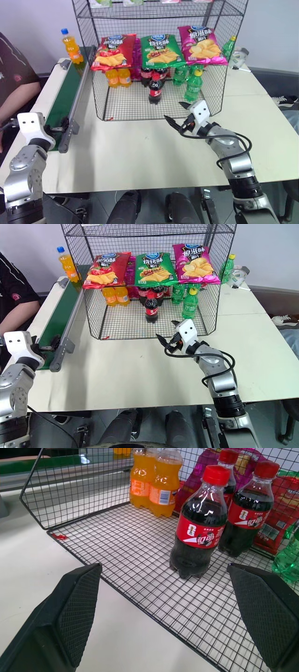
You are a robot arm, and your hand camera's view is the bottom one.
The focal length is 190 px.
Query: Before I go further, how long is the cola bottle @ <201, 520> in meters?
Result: 0.156 metres.
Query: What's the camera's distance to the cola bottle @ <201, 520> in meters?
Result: 0.220 metres.
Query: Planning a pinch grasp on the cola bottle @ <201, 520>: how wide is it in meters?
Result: 0.057 metres.
